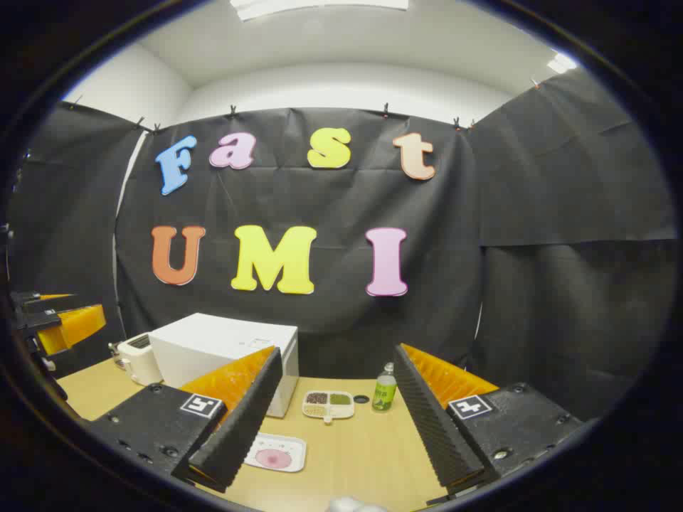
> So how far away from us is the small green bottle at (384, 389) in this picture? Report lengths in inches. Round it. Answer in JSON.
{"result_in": 20}
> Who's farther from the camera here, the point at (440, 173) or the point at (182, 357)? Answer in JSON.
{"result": "point at (440, 173)"}
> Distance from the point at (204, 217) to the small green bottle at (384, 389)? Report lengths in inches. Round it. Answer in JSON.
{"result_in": 39}
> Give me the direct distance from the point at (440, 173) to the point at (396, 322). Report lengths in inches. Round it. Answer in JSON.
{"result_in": 30}
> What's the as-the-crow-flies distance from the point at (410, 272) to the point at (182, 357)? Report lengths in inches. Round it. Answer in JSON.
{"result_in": 35}
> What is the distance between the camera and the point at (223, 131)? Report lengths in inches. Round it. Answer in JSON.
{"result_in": 34}
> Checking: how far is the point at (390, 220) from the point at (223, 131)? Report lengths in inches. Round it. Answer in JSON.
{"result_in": 38}
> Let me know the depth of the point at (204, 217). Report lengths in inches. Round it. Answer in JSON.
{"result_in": 34}
